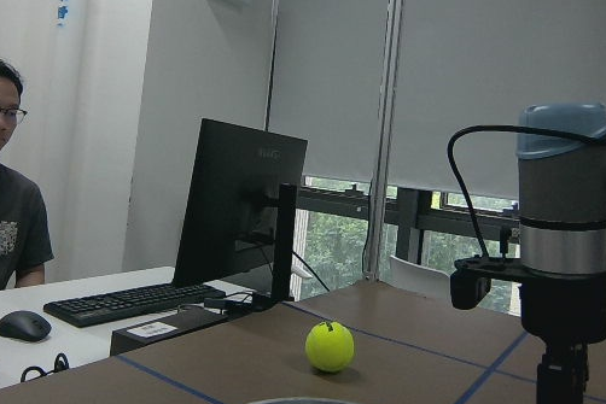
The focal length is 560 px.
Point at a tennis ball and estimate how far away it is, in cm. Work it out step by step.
Location: (327, 341)
Edge pixels: (306, 346), (353, 346)
Apparent size = 353 − 306 = 47 px
Physical size ≈ 6.4 cm
Distance = focal length × physical size / apparent size = 560 × 6.4 / 47 = 76.3 cm
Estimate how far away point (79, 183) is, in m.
2.473
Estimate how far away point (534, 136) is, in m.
0.497
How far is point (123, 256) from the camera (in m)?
2.318
